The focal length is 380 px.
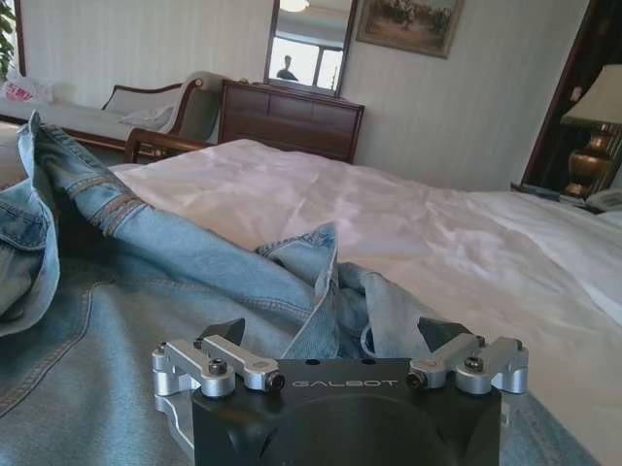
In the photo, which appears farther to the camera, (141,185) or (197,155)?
(197,155)

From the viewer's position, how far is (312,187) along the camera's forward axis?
109.7 centimetres

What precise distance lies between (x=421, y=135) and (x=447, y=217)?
8.487 feet

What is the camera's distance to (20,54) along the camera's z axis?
358.4cm

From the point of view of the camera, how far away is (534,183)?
339.9 cm

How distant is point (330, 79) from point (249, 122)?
866 mm

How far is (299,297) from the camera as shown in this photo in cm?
46.8

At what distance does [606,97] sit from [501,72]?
1.418 meters

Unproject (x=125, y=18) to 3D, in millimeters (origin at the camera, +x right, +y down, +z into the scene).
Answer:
(-1699, -2001, 3454)

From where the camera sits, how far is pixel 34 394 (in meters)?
0.295

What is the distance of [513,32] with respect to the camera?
10.390ft

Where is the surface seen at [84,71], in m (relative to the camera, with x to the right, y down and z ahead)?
(-2.190, -1.604, 3.639)

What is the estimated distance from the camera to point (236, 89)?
10.167 feet

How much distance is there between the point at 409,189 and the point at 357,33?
93.84 inches

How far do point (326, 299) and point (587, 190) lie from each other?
8.106 ft

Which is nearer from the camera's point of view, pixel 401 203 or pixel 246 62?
pixel 401 203

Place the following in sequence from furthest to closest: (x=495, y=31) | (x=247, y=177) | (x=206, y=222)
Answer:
(x=495, y=31) → (x=247, y=177) → (x=206, y=222)

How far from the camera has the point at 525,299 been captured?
2.194ft

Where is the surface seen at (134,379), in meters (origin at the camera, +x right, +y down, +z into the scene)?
(-0.147, 0.116, 0.314)

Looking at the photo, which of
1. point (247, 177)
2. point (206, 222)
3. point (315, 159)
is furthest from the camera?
point (315, 159)

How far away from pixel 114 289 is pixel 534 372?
0.506 meters

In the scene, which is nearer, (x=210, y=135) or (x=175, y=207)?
(x=175, y=207)

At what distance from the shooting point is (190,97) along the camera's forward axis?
2918mm
